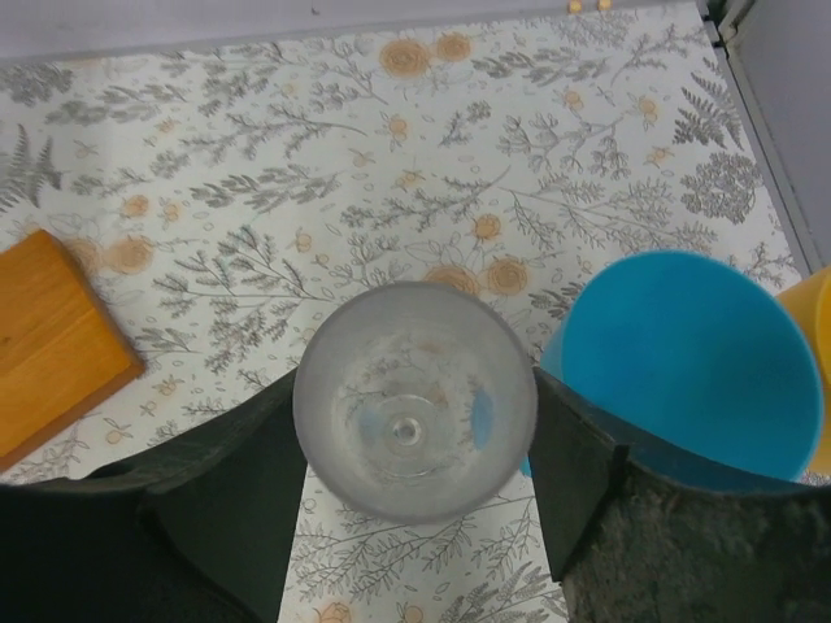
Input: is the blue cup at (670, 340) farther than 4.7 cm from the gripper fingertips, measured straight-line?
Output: yes
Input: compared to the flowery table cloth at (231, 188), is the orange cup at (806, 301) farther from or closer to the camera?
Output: closer
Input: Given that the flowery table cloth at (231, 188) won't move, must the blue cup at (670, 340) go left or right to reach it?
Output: left
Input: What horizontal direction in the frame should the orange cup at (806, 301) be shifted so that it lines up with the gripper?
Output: left
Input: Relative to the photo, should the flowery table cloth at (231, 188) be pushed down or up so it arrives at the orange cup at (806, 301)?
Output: down
